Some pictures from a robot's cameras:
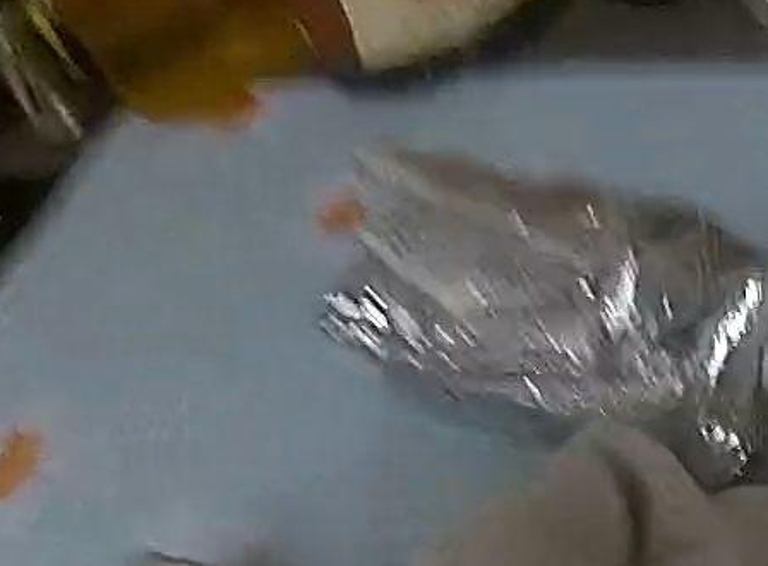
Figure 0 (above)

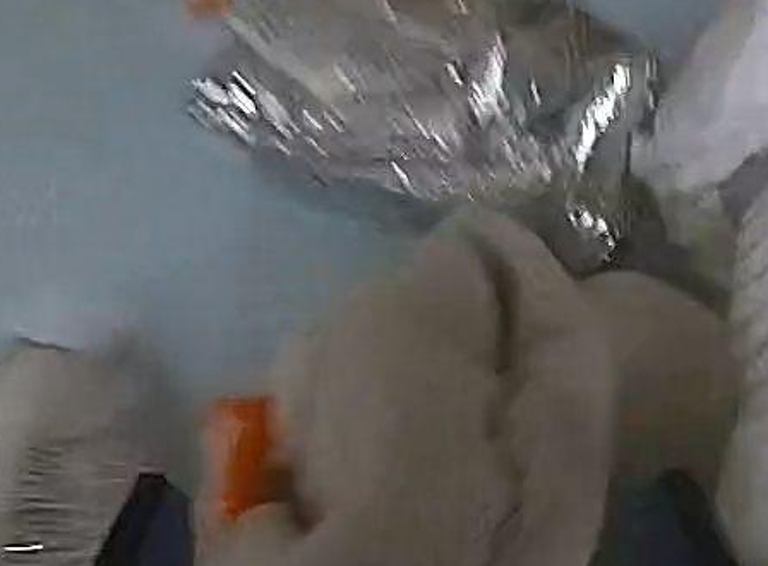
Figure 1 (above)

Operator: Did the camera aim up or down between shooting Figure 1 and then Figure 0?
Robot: up
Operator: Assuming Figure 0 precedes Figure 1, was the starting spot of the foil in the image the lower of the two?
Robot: yes
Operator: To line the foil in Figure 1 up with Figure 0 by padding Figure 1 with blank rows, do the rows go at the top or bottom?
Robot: top
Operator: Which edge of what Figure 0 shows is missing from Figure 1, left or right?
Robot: left
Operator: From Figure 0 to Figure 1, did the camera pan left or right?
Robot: right
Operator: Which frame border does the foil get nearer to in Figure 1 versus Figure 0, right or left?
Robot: left
